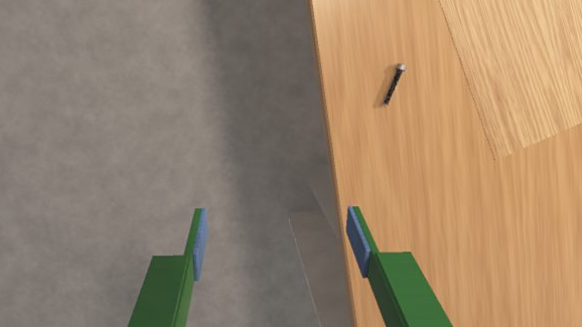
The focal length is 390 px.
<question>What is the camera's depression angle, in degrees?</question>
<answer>approx. 74 degrees</answer>
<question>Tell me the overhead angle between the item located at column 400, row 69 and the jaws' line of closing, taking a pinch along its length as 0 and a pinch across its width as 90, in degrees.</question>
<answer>approx. 69 degrees</answer>
